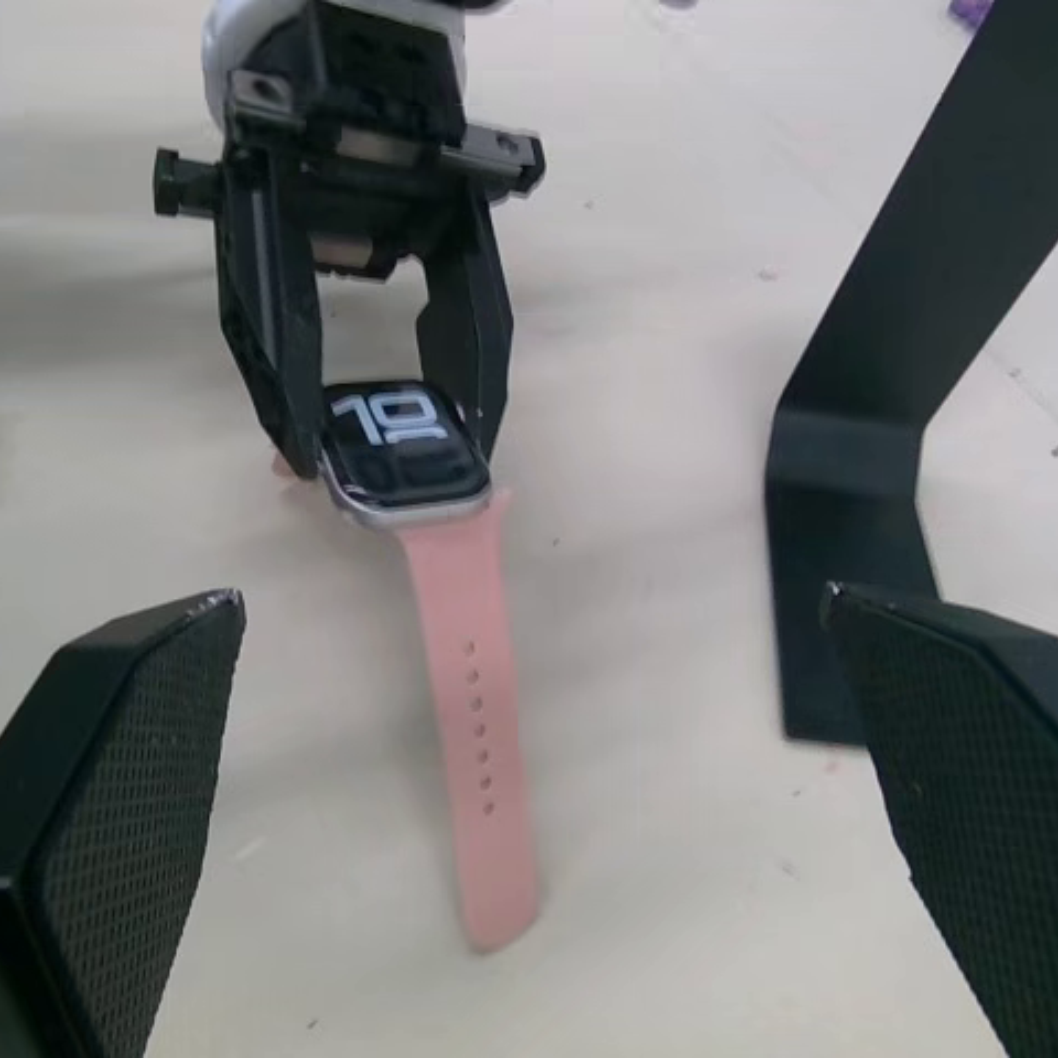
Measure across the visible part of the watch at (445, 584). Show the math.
Physical size: about 12.9 cm
Endpoints: (382, 381), (537, 878)
Size in the image = sqrt((537 - 382)^2 + (878 - 381)^2) = 521 px
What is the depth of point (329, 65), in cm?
18.9
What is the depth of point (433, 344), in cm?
22.3
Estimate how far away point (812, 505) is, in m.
0.292
